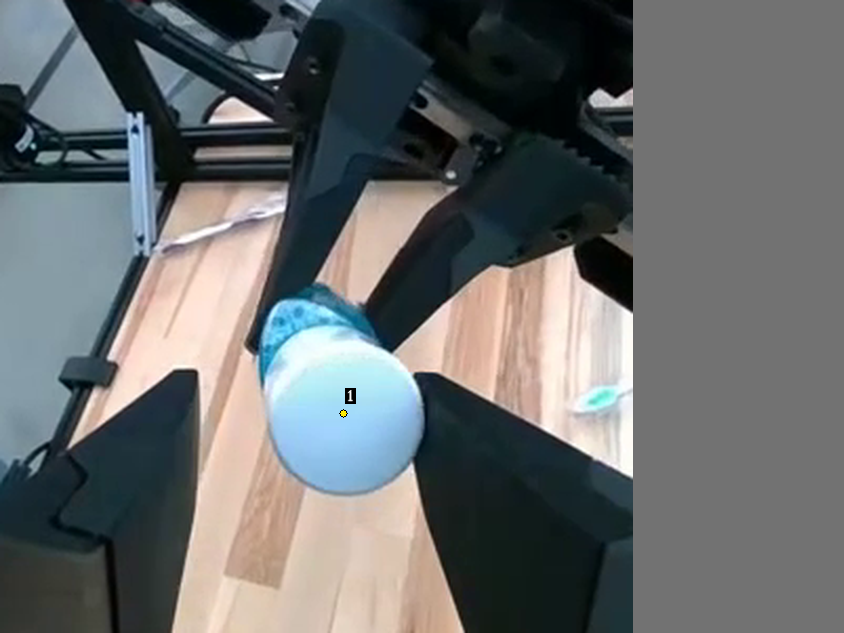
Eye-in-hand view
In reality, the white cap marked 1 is 2.2 centimetres wide.
